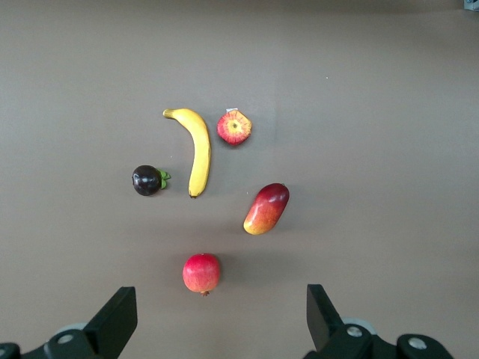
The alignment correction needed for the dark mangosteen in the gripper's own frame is eighteen centimetres left and three centimetres up.
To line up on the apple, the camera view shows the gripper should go up.
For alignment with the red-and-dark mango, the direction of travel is right.
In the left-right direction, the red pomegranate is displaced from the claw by seven centimetres left.
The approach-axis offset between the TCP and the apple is forty-one centimetres.
